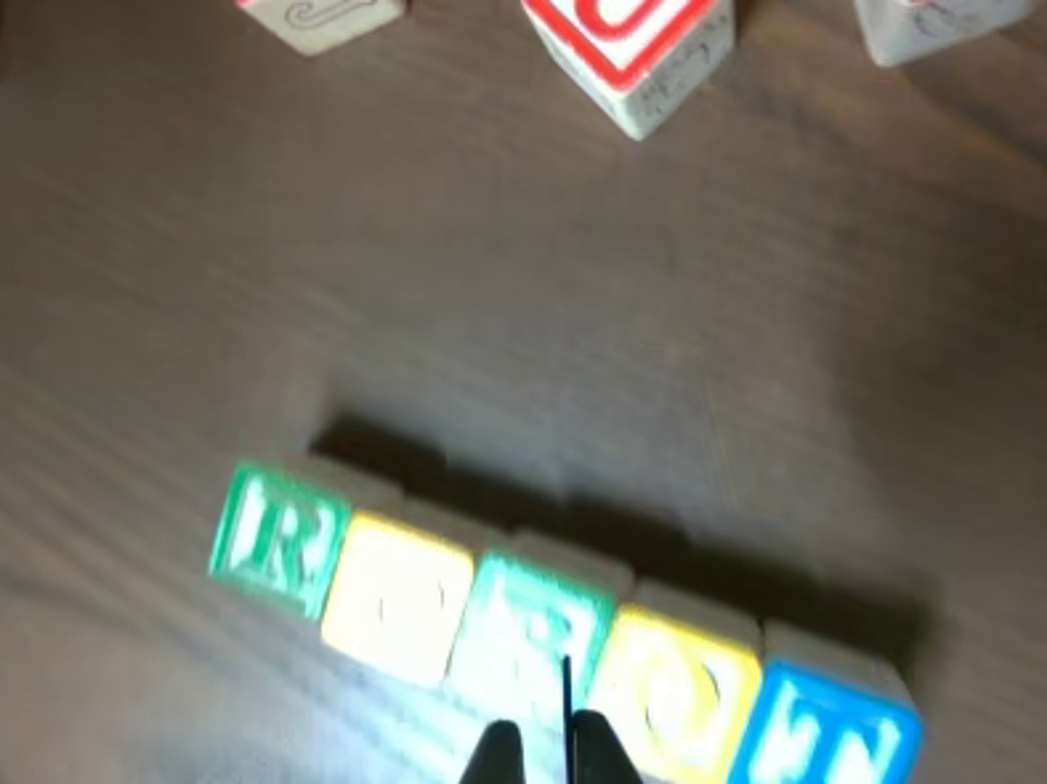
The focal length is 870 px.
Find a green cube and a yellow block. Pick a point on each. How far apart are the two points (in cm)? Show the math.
Green cube: pixel (285, 516), depth ≈ 19.0 cm
Yellow block: pixel (405, 570), depth ≈ 18.4 cm
Difference in the image plane ≈ 2.9 cm
Depth difference = 19.0 - 18.4 = 0.6 cm
Straight-line distance = sqrt(difference in the image plane^2 + depth difference^2) = sqrt(2.9^2 + 0.6^2) = 3.0 cm
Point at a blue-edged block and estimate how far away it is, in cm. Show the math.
Location: (830, 748)
Opposite edges: (753, 716), (911, 773)
Size in pixels = sqrt((911 - 753)^2 + (773 - 716)^2) = 168 px
Actual size ≈ 3.0 cm
Depth = focal length * actual size / size in pixels = 870 * 3.0 / 168 = 15.5 cm
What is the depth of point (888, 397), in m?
0.184
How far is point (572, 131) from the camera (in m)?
0.196
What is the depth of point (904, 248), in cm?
18.0
